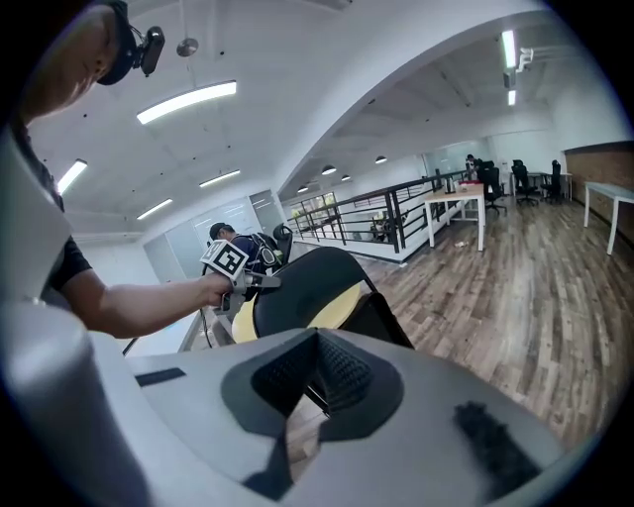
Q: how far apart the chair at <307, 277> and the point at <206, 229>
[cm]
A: Approx. 551.5 cm.
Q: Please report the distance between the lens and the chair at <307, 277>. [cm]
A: Approx. 47.2 cm.
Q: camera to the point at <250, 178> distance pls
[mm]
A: Approx. 4678 mm.
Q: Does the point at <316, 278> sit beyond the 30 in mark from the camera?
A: No.
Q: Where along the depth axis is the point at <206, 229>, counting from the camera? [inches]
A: Approx. 170.3 in.
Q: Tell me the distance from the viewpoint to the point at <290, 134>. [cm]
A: Approx. 282.5 cm.
